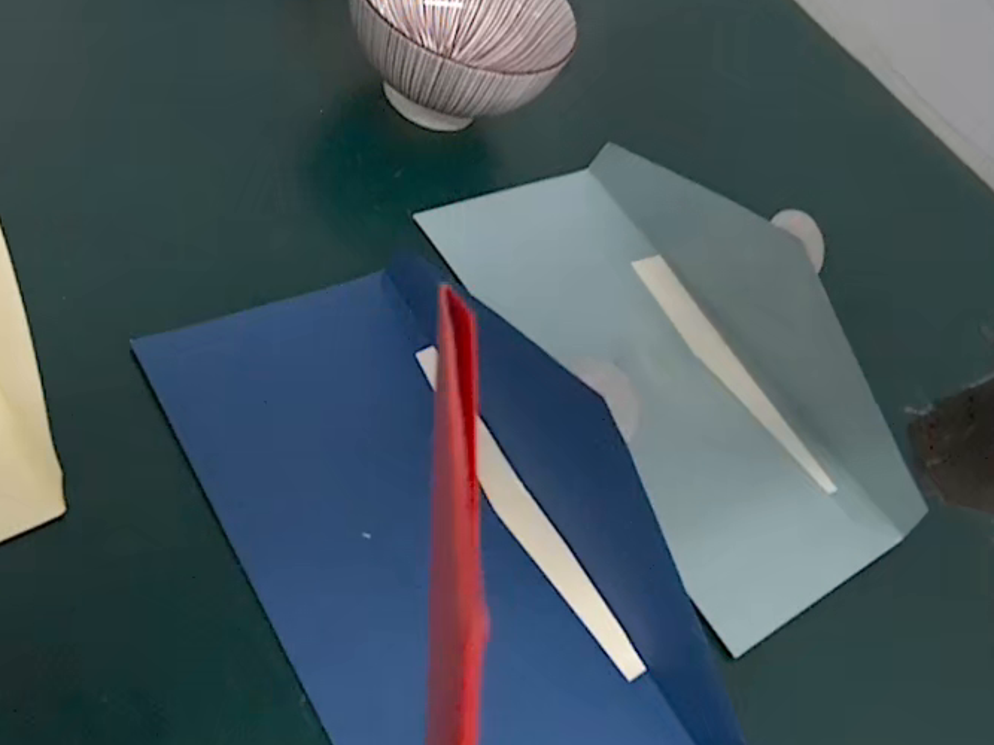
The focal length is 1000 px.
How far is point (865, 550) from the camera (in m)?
0.41
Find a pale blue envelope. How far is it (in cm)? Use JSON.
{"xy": [690, 397], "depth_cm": 42.9}
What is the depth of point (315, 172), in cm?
44.3
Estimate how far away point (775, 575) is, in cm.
38.5
